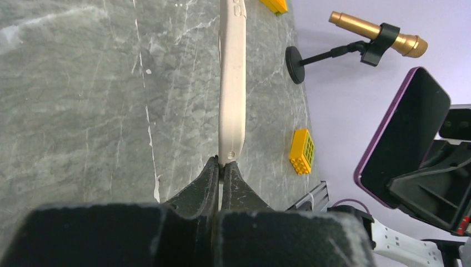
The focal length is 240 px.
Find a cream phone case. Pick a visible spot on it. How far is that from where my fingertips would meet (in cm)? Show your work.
Where the fingertips would meet: pixel (225, 163), depth ~ 14.9 cm
Cream phone case: pixel (231, 24), depth ~ 12.9 cm
Forward = object depth - fingertip depth = 12.9 - 14.9 = -2.0 cm
Right of the fingertips ~ 0.4 cm
Down from the fingertips ~ -7.7 cm
Straight-line distance = sqrt(forward**2 + right**2 + down**2) = sqrt((-2.0)**2 + 0.4**2 + (-7.7)**2) = 8.0 cm
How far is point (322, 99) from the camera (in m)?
0.771
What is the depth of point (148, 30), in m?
0.287
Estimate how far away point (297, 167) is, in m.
0.582
